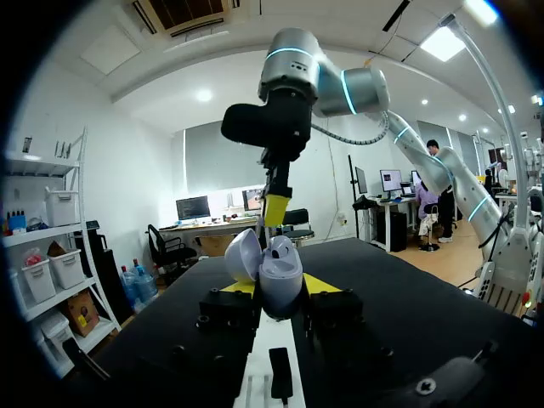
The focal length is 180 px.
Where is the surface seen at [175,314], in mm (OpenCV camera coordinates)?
(-224, 229, 283)

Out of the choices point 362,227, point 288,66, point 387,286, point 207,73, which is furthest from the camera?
point 362,227

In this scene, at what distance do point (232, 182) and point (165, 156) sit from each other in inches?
53.91

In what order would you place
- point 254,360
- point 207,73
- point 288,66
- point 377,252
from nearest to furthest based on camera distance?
point 254,360 → point 288,66 → point 377,252 → point 207,73

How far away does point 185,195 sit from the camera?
2.802 meters

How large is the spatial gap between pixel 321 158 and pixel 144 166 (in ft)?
9.243

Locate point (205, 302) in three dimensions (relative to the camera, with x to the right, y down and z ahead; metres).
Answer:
(-0.035, 0.044, 0.070)

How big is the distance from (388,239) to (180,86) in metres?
3.404

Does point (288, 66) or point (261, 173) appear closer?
point (288, 66)

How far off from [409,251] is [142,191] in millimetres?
3803

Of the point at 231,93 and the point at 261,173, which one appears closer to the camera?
the point at 231,93

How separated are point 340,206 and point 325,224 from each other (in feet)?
1.274

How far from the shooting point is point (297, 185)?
2.814 metres

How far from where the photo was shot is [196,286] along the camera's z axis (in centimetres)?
43.2

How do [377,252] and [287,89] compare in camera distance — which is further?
[377,252]

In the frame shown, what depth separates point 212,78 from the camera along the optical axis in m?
1.670

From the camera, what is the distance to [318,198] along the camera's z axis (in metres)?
2.818

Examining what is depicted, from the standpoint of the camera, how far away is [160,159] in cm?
246.1

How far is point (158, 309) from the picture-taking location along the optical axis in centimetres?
29.1

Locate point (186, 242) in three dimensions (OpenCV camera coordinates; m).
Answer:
(-1.374, 0.516, 2.333)

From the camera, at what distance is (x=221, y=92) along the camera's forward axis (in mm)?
2002

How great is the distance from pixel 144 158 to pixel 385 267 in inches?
118.60

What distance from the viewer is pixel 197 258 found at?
2277 mm
